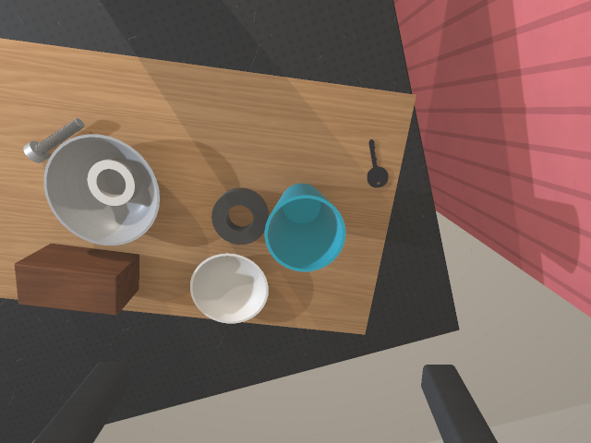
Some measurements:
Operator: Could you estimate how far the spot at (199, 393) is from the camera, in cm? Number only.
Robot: 51.1
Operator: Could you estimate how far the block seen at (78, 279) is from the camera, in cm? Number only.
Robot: 38.4
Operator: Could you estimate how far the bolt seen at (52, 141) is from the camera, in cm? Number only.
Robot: 38.6
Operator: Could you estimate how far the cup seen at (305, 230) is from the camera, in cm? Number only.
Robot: 41.3
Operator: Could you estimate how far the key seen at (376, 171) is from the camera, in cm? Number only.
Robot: 41.4
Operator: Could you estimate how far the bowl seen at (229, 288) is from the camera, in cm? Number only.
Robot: 45.6
